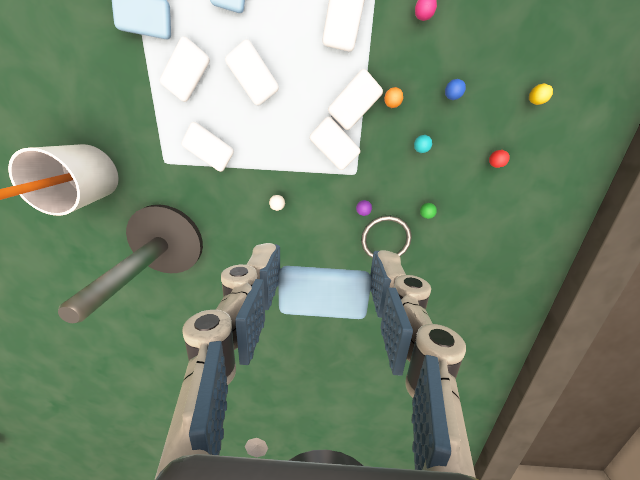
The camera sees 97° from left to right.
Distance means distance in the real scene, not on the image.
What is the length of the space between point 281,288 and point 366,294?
4.5cm

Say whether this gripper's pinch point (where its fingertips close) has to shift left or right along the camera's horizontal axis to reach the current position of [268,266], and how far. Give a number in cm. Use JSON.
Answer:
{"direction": "left", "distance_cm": 2.6}

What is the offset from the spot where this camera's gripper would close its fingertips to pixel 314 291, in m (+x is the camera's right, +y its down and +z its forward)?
(-0.005, 0.006, 0.012)

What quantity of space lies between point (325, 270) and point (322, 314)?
1.04 inches

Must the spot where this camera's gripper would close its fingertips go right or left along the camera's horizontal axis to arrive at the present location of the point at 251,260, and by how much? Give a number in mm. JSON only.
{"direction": "left", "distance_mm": 35}

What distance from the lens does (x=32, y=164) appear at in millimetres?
278

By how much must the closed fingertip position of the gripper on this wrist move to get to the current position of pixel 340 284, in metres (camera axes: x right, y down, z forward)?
(0.008, 0.002, 0.009)

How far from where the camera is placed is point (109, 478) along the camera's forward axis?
1.934 ft

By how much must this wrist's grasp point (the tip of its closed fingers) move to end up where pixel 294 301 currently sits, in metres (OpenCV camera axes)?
(-0.016, 0.012, 0.015)

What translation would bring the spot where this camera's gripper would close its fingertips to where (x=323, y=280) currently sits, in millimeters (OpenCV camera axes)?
(-1, 0, 9)

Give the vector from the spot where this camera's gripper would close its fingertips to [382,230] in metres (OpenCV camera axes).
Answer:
(0.072, -0.032, 0.199)

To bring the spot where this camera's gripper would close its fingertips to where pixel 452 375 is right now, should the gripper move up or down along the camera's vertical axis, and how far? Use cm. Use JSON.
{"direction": "down", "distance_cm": 2.1}

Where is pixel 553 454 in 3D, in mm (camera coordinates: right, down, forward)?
(1365, 1254, 1652)

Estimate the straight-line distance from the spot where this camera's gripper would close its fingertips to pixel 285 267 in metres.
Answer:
0.024

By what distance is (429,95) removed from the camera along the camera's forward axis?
0.908 feet

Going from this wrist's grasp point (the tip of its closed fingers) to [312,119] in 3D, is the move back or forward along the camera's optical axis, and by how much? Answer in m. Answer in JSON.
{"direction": "forward", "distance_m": 0.149}

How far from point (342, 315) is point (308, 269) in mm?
33

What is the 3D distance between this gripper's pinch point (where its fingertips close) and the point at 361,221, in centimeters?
20.5

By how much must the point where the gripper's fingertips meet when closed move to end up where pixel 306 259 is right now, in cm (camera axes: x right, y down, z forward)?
(-1.9, 0.4, 21.9)

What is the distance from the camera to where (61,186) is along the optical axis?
1.010 feet
